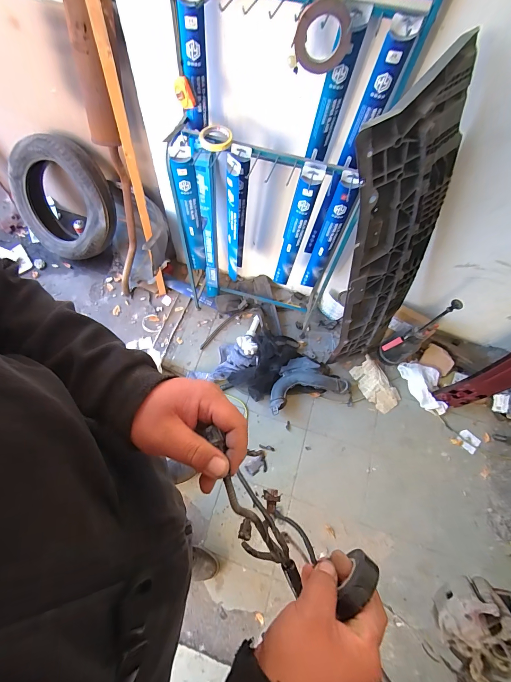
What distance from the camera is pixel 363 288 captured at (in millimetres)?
1134

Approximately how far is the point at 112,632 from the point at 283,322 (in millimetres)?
1503

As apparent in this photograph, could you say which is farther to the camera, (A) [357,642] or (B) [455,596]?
(B) [455,596]

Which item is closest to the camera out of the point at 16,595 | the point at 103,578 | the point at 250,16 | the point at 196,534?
the point at 16,595

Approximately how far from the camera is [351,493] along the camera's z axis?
1.327m

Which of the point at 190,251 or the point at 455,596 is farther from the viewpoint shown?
the point at 190,251

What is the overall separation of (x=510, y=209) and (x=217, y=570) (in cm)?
164.6

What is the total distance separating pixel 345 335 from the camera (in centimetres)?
134.9

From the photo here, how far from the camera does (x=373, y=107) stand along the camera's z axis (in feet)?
2.789

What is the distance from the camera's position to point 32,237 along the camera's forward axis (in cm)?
165.0

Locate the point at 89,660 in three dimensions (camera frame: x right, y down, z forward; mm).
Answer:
(-107, 205, 176)

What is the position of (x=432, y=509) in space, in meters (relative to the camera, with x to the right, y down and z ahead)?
(0.754, 0.732, 1.347)

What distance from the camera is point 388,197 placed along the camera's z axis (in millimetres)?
890

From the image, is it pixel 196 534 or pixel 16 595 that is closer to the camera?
pixel 16 595

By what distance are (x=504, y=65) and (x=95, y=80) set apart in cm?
117.2

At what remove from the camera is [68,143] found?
1.395 m

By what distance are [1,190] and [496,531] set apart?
9.516 ft

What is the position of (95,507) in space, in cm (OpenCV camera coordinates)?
(-12.9, 13.4, 22.4)

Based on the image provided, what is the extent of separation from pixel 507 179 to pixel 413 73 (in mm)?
449

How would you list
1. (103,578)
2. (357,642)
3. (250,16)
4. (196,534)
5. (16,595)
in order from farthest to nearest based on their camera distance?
1. (196,534)
2. (250,16)
3. (357,642)
4. (103,578)
5. (16,595)

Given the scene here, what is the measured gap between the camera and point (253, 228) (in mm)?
1370

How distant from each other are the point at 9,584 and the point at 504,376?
1508 millimetres

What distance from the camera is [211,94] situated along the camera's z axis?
36.68 inches
